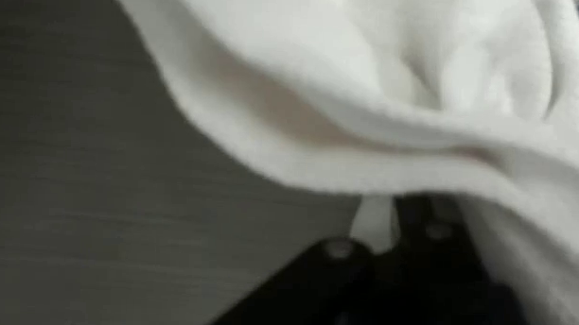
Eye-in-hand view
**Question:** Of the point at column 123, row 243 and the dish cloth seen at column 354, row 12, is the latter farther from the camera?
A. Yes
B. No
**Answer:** B. No

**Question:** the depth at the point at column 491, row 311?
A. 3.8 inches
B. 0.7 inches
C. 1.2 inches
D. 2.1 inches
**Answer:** A. 3.8 inches

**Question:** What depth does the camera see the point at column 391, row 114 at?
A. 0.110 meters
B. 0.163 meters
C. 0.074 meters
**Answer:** A. 0.110 meters

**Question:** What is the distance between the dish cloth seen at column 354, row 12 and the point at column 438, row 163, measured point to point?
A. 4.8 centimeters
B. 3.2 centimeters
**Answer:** B. 3.2 centimeters

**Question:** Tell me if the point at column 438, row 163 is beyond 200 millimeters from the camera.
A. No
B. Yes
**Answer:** A. No

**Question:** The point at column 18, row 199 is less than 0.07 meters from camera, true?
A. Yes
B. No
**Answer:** B. No

